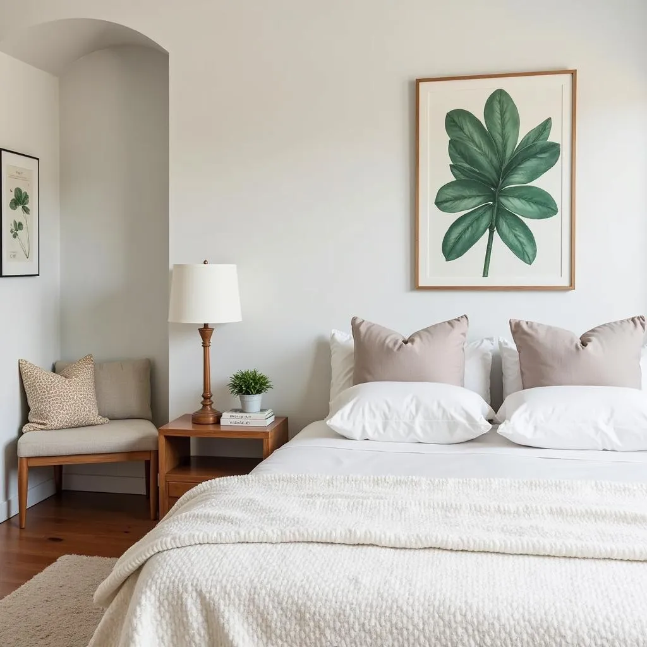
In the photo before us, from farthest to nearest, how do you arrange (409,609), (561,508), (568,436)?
(568,436)
(561,508)
(409,609)

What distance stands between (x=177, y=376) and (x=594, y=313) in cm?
204

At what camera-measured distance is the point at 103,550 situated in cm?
339

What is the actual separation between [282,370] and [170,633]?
211 centimetres

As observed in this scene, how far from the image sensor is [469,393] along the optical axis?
3.02 meters

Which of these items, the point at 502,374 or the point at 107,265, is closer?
the point at 502,374

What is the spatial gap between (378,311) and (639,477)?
5.07 feet

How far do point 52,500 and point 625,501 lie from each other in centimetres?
316

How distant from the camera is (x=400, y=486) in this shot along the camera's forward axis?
2195 mm

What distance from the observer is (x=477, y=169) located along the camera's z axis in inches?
137

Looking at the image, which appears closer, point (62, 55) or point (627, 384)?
point (627, 384)

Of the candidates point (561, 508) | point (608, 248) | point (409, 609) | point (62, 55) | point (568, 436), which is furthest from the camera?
point (62, 55)

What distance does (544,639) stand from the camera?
149 centimetres

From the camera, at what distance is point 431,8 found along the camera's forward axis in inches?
136

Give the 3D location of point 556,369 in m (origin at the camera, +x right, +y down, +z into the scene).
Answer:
(0.94, 0.19, 3.03)

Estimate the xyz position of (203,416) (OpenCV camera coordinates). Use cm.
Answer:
(-56, 44, 354)

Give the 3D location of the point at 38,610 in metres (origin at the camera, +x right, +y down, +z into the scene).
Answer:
(-1.06, 1.07, 2.79)

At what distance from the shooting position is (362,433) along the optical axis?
9.69 feet

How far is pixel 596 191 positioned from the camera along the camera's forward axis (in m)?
3.39

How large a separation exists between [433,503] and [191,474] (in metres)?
1.75

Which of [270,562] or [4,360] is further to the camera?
[4,360]

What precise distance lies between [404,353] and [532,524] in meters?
1.41

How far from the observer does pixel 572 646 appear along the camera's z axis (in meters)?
1.48
